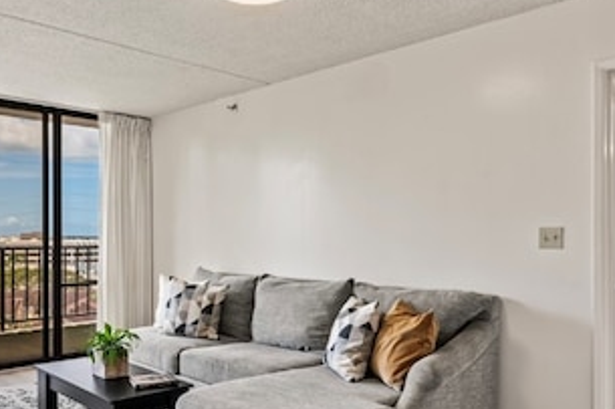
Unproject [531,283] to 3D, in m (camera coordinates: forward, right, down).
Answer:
(3.25, 1.14, 0.42)

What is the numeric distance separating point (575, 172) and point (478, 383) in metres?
1.16

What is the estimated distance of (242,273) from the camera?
480 cm

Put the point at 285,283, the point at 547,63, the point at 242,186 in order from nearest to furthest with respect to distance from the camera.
the point at 547,63
the point at 285,283
the point at 242,186

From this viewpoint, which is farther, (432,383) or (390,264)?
(390,264)

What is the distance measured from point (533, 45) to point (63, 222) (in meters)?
4.03

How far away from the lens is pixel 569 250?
3.13 meters

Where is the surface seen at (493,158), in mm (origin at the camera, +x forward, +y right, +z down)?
(3418, 986, -243)

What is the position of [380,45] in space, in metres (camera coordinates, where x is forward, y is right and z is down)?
(3.79, 0.42, -0.98)

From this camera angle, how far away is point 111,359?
9.51 feet

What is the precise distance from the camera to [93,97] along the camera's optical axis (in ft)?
15.9

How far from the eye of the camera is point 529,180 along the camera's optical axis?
3.29 m

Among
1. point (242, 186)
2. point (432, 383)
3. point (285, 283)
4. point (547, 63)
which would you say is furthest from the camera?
point (242, 186)

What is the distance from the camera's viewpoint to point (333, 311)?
3.76 metres

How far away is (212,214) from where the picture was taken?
5104mm

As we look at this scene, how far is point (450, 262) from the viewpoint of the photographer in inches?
139

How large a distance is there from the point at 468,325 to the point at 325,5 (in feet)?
5.99

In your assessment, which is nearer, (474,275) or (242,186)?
(474,275)

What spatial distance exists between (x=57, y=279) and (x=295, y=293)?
8.05 feet

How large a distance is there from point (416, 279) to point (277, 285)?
971mm

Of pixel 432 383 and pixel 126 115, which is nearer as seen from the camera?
pixel 432 383

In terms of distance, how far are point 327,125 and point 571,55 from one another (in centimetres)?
157

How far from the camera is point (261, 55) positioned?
390cm
